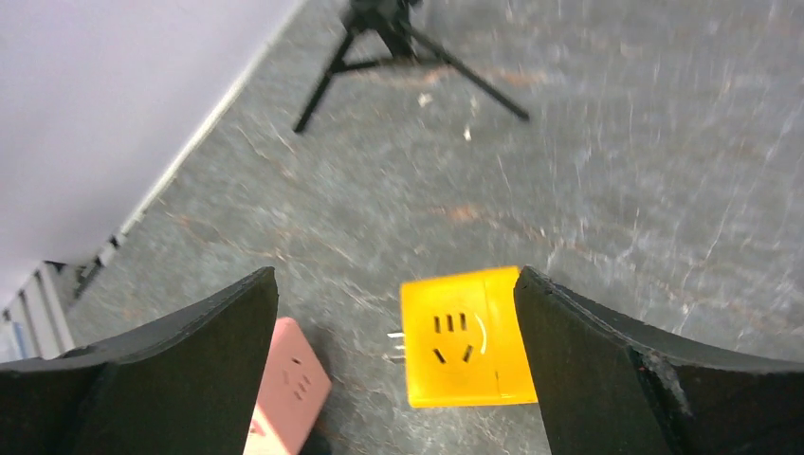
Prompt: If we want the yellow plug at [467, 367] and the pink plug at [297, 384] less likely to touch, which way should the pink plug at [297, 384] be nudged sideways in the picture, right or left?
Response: left

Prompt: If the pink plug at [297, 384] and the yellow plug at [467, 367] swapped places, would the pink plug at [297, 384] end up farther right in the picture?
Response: yes

